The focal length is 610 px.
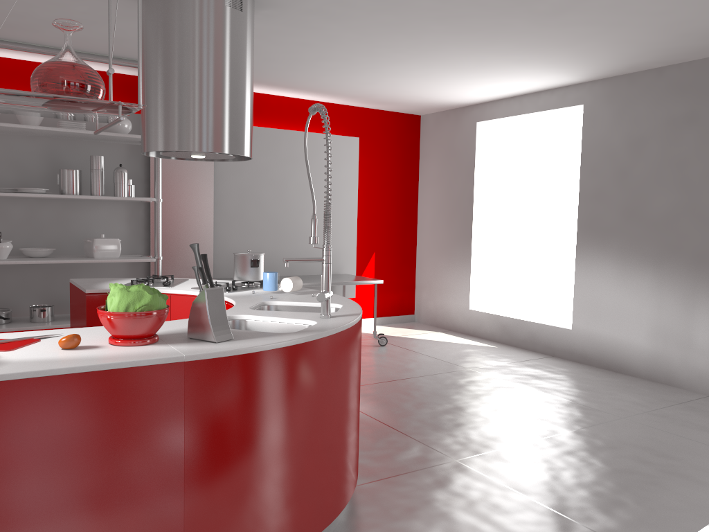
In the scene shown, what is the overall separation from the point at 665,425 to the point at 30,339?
12.4ft

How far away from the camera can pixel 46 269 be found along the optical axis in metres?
5.27

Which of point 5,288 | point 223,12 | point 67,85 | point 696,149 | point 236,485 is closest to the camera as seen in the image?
point 67,85

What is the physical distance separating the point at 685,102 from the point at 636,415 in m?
2.51

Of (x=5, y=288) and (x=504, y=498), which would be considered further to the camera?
(x=5, y=288)

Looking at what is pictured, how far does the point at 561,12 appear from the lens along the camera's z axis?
3.78 metres

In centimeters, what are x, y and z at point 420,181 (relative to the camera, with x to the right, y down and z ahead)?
(83, -106, 770)

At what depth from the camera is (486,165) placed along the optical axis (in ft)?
22.9

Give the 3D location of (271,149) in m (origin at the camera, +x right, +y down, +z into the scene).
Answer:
(-0.85, -1.20, 6.30)

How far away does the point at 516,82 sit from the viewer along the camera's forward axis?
5704 mm

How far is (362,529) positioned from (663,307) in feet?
11.8

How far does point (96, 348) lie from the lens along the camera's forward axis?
1.94 meters

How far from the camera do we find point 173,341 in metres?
2.08

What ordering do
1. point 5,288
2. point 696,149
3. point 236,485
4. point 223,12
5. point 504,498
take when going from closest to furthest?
point 236,485, point 504,498, point 223,12, point 696,149, point 5,288

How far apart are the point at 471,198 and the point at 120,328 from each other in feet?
18.0

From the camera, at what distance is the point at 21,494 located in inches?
65.5

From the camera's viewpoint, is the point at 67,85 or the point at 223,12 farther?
the point at 223,12

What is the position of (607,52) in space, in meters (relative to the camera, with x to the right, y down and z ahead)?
(1.91, -1.61, 4.64)

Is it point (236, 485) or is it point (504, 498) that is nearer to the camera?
point (236, 485)

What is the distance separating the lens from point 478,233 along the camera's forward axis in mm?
6983

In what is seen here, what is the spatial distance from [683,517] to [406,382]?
241 centimetres

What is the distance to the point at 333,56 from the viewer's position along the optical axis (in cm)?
495

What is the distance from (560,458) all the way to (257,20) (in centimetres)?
331
